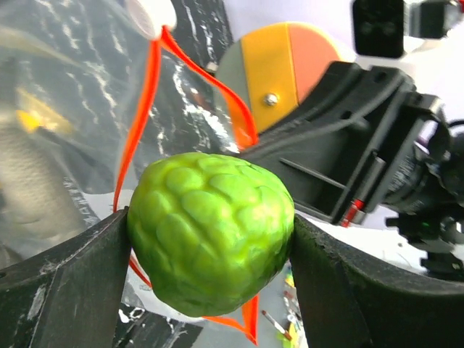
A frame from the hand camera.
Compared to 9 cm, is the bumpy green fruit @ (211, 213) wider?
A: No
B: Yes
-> A
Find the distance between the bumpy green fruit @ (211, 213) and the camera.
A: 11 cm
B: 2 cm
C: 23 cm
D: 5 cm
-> A
